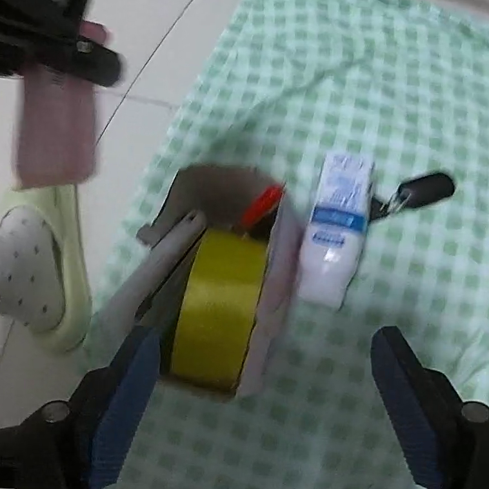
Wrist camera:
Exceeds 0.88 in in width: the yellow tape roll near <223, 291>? Yep.
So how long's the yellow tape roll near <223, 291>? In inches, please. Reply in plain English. A ruler laid along the yellow tape roll near <223, 291> would read about 4.1 in.
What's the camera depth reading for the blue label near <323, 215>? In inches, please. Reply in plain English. From the lens, the blue label near <323, 215> is about 12.8 in away.
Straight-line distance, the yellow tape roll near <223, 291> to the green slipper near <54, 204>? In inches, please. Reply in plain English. Straight-line distance, the yellow tape roll near <223, 291> to the green slipper near <54, 204>: 10.3 in.
